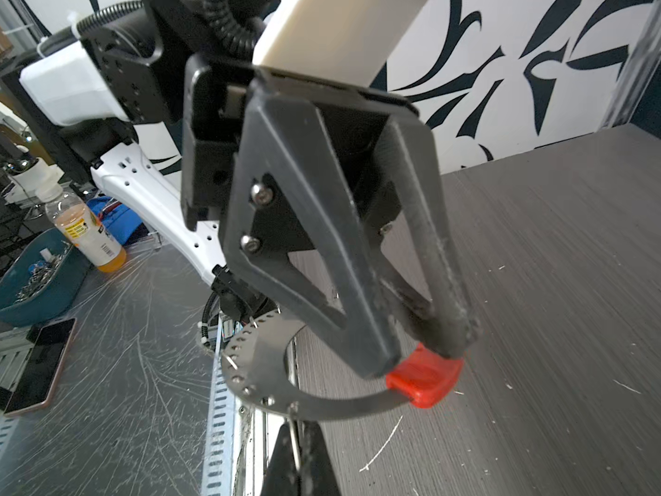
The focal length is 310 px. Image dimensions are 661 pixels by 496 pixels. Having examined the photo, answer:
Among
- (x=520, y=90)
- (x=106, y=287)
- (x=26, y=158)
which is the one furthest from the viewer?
(x=26, y=158)

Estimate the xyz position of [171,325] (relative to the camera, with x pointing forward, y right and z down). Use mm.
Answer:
(523, -281, 128)

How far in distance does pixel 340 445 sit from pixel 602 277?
421 millimetres

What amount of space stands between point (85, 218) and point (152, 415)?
1.278 ft

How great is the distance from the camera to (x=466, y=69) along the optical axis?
62.7 centimetres

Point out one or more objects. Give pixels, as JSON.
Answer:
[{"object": "red strip", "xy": [426, 383]}]

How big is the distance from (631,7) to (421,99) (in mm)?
360

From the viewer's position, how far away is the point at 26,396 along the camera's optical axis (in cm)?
46.1

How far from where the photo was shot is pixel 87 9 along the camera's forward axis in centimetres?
45.0

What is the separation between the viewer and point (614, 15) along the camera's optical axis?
617 millimetres

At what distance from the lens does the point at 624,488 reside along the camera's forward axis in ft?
1.063

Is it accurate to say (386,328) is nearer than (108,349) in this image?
Yes

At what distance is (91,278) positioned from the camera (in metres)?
0.637

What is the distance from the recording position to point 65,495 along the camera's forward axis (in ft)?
1.199

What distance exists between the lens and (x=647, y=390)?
378mm

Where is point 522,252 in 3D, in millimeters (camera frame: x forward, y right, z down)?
(523, 297, 8)

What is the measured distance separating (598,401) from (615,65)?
625 mm

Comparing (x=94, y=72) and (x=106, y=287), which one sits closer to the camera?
(x=94, y=72)
